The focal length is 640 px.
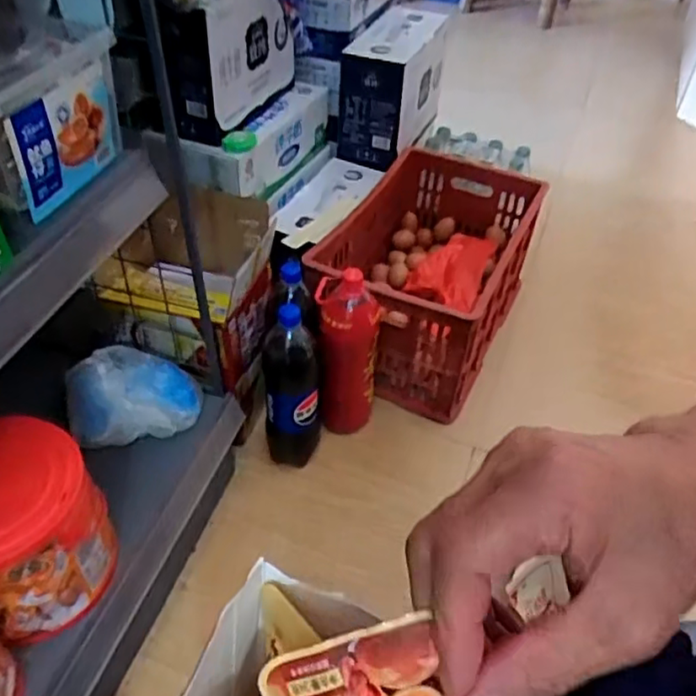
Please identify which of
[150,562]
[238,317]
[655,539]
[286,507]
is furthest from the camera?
[286,507]

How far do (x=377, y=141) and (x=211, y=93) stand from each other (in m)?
0.339

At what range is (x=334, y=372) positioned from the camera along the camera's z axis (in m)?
1.032

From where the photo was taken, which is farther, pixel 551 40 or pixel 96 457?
pixel 551 40

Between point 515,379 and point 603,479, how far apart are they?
1.045 meters

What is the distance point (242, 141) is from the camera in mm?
1010

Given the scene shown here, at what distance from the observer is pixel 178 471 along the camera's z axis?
85.2 cm

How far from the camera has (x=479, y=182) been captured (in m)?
1.235

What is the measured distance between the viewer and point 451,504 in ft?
0.727

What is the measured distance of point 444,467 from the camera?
3.664 feet

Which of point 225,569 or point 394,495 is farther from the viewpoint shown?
point 394,495

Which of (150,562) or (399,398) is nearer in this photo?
(150,562)

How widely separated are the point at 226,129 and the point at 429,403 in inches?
22.37

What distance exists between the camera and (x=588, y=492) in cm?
19.6

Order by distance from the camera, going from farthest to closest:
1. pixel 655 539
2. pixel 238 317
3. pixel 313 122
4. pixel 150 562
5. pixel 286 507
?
pixel 313 122 → pixel 286 507 → pixel 238 317 → pixel 150 562 → pixel 655 539

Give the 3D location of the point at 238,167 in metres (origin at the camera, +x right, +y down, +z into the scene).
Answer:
(-0.173, -0.286, 1.017)

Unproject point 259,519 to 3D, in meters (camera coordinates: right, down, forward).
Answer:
(-0.138, 0.268, 1.005)

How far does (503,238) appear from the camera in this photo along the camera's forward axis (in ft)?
4.179

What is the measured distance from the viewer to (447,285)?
1.241 meters

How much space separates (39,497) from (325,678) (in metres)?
0.499

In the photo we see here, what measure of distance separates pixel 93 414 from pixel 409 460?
0.534m

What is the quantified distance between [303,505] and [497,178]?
703mm

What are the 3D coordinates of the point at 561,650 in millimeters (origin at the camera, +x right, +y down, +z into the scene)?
(67, 94, 200)
